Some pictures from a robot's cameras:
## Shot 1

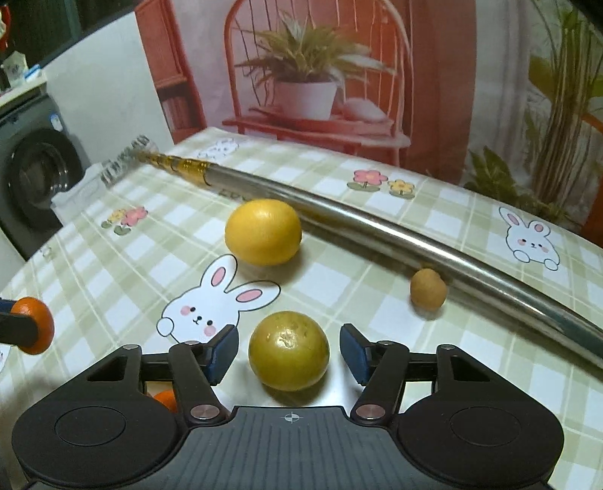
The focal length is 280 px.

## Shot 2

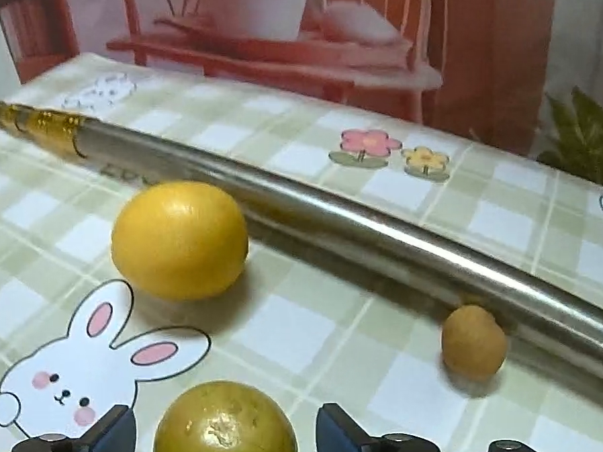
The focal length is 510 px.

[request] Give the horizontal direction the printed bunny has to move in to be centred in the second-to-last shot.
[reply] right
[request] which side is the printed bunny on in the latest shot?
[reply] left
